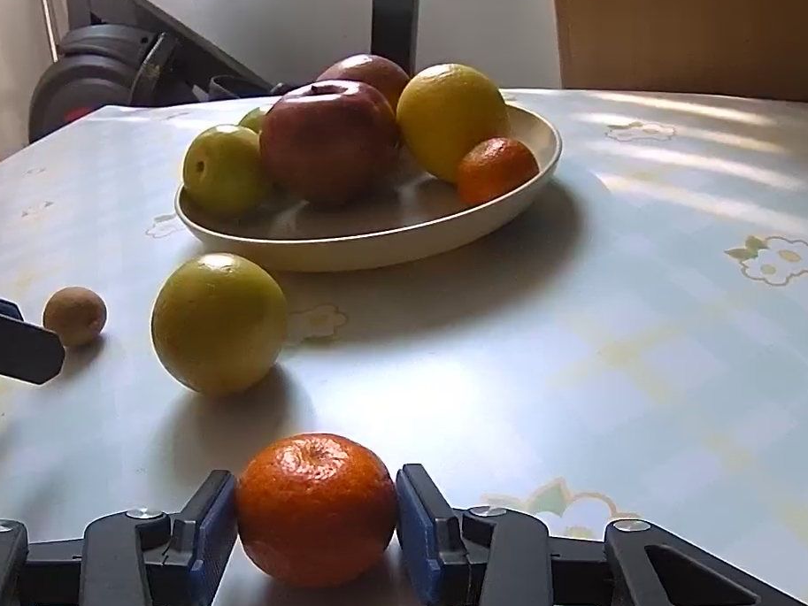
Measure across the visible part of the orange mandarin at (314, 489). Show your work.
Physical size ≈ 3.3 cm
Endpoints: (307, 433), (327, 587)
Apparent size = sqrt((327 - 307)^2 + (587 - 433)^2) = 155 px
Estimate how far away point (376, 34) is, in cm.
85.2
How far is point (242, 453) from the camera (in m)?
0.205
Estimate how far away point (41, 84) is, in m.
1.145
